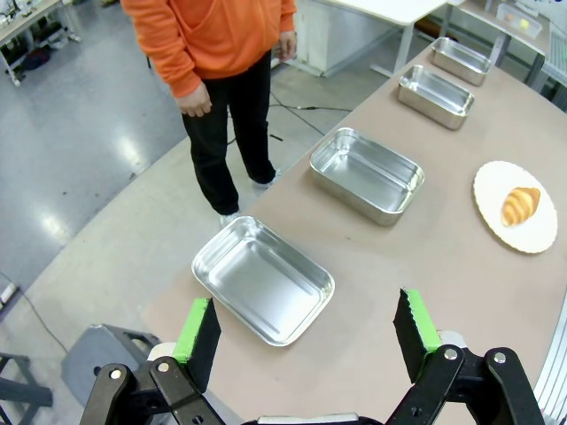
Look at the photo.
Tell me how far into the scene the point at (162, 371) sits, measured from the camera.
Approximately 0.09 m.
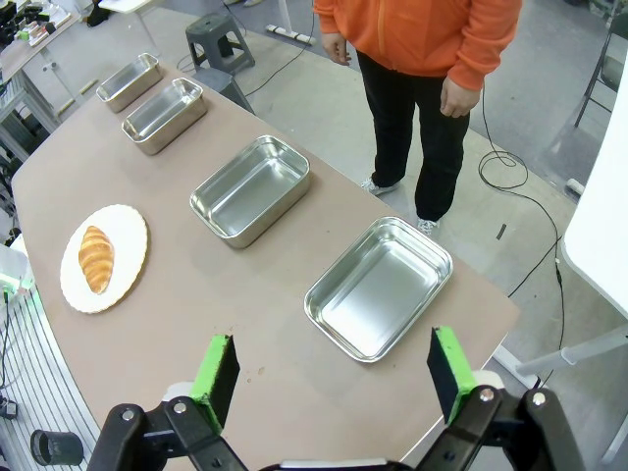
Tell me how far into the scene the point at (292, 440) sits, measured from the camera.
Approximately 0.42 m.
